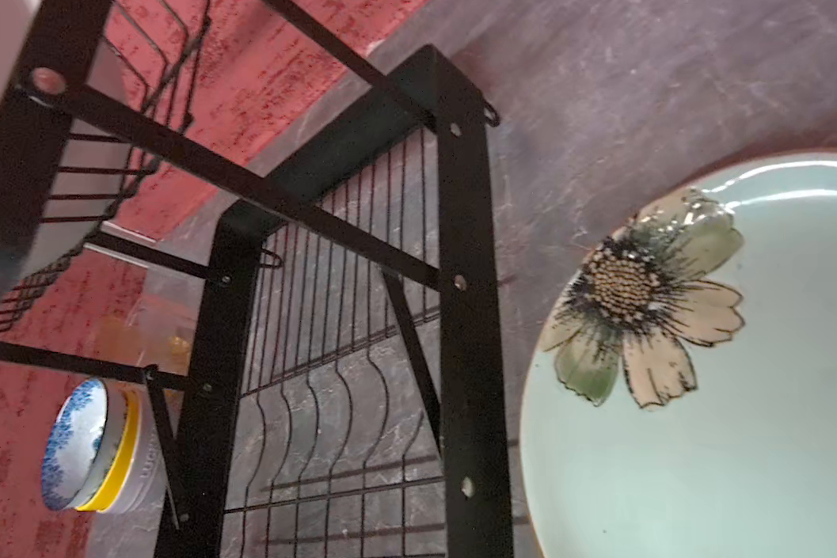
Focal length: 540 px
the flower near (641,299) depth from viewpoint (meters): 0.24
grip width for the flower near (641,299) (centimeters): 6
